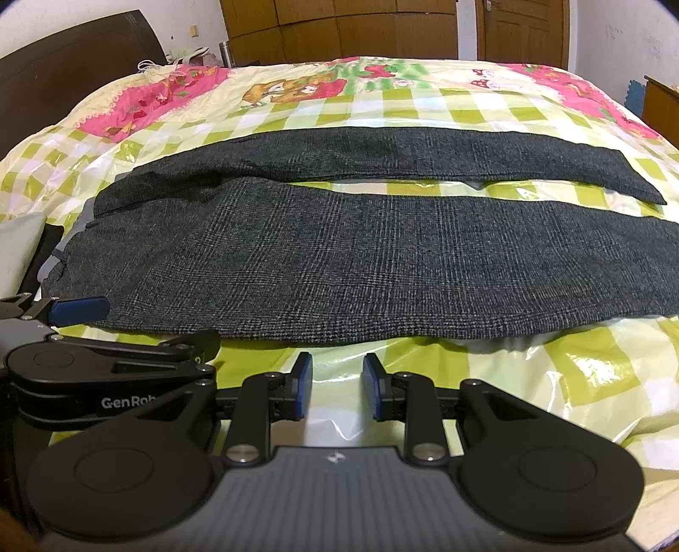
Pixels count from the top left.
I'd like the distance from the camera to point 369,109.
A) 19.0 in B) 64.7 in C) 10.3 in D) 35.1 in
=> A
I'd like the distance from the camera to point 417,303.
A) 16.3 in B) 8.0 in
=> B
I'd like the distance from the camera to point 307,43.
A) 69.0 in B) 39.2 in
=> A
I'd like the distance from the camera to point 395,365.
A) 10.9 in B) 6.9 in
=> B
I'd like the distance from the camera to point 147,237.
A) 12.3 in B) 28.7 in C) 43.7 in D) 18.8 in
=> A
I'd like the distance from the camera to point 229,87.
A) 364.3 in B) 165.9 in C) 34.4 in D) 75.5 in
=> C
